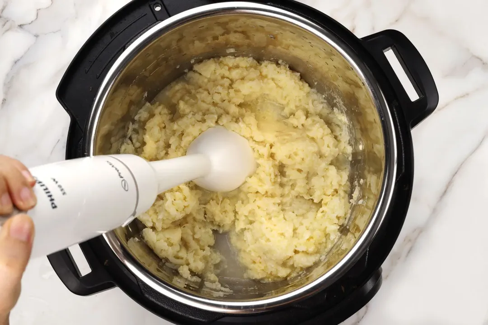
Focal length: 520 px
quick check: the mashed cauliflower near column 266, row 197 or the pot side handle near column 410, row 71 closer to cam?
the pot side handle
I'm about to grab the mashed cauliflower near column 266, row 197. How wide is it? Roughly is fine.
roughly 8 in
